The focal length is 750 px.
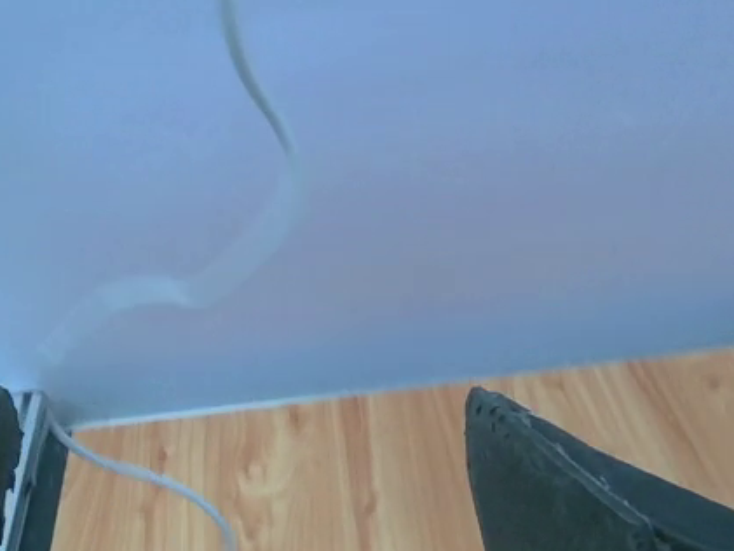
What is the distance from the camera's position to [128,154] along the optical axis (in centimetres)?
52.7

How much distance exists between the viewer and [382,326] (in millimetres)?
671

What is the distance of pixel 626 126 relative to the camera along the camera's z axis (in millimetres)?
569

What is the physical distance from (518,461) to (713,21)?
1.628 feet

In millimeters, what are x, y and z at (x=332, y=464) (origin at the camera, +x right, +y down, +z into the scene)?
(-30, 156, 610)

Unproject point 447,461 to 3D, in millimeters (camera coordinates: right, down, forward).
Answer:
(63, 150, 608)

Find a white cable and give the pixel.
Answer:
[290, 180]

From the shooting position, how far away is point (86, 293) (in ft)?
1.990

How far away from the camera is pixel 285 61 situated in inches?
19.69

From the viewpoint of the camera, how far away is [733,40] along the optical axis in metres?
0.537

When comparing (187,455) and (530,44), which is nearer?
(530,44)

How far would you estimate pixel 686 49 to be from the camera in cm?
53.5

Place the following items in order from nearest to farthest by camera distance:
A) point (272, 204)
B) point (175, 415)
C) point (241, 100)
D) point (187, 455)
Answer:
point (241, 100), point (272, 204), point (187, 455), point (175, 415)

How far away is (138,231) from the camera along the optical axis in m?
0.572

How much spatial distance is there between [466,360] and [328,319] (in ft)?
0.466

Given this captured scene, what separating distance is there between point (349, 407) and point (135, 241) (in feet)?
0.763

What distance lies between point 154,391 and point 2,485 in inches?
23.16

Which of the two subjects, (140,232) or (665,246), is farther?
(665,246)
